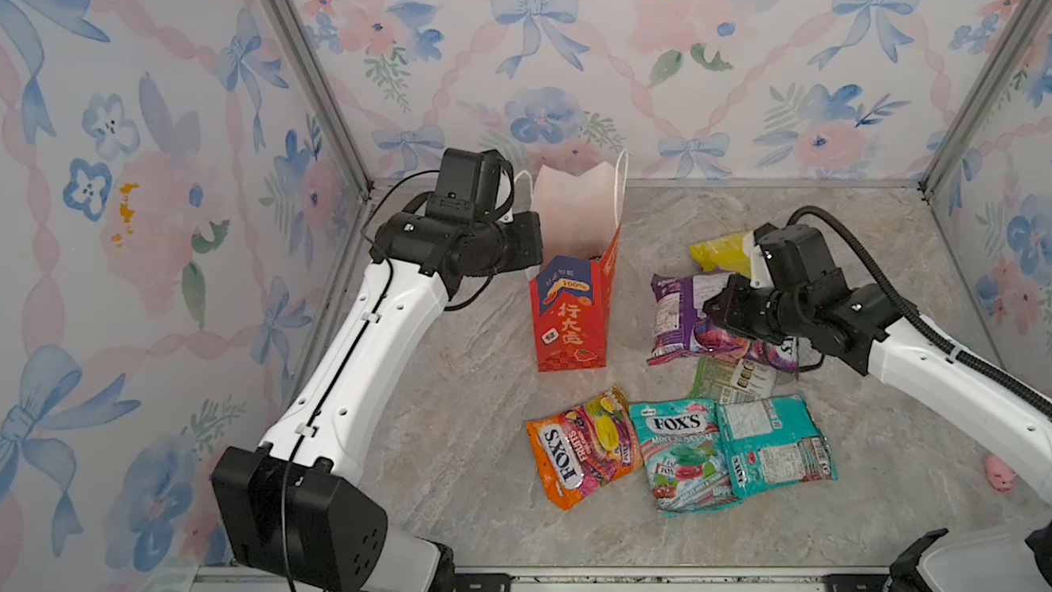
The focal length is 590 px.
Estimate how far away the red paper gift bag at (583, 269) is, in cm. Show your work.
Endpoints: (572, 167), (594, 371)
Physical span: about 32.9 cm
Span in pixels = sqrt((594 - 572)^2 + (371 - 167)^2) = 205 px
Depth = focal length * physical span / span in pixels = 590 * 32.9 / 205 = 94.7 cm
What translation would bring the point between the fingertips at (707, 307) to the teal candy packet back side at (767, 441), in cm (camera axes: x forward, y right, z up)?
3.5, 9.2, -19.9
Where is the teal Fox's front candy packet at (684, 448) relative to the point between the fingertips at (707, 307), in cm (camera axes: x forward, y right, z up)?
2.9, -2.9, -20.6
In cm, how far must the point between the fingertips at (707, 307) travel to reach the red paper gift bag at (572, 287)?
18.9
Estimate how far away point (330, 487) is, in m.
0.403
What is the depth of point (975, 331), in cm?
102.2
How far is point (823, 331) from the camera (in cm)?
58.9
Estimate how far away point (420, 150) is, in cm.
120.5
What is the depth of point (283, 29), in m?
0.956
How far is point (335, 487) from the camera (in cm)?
40.0
